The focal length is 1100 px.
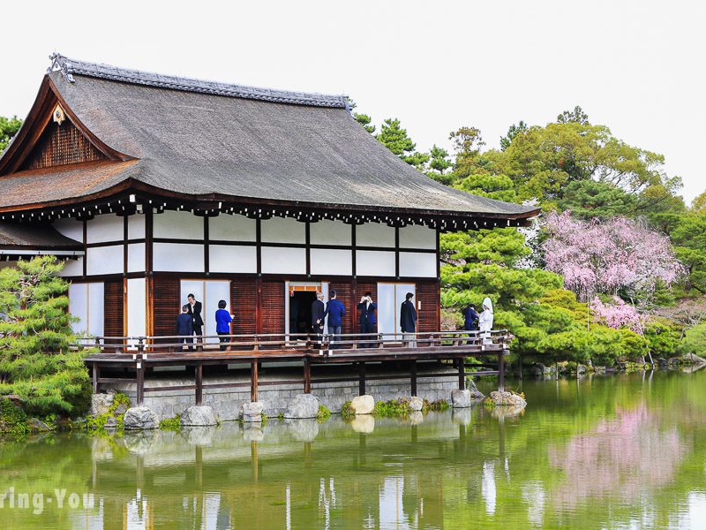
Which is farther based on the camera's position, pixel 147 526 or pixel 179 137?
pixel 179 137

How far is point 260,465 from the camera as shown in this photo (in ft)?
57.5

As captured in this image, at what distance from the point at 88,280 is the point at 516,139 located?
39.0 m

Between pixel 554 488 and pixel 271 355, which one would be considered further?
pixel 271 355

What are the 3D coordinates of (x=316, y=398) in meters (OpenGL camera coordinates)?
(-0.81, -2.95, -24.21)

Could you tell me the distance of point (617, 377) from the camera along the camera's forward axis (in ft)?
128

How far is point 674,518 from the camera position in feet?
43.3

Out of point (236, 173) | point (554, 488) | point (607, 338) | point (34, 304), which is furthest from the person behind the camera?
point (607, 338)

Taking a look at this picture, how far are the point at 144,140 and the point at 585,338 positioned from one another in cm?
1854

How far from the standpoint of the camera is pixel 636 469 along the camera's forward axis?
16872 millimetres

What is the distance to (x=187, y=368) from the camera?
23415mm

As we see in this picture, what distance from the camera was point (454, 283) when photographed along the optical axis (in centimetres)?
3405

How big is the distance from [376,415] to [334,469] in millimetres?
7881

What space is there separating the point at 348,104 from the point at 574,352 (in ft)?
39.3

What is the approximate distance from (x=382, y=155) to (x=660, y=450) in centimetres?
1395

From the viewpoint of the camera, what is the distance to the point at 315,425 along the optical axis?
2301 centimetres

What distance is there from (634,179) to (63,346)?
143 ft

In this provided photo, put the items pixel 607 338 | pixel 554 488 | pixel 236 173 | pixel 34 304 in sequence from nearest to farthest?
pixel 554 488 → pixel 34 304 → pixel 236 173 → pixel 607 338

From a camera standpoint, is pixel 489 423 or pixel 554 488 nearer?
pixel 554 488

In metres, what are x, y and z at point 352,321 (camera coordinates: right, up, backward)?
(-0.01, -1.37, -26.45)

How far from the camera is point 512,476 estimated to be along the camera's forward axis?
1641 cm

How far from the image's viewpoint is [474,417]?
2467 cm

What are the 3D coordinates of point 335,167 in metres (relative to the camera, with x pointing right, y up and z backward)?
(-0.44, 2.52, -28.36)
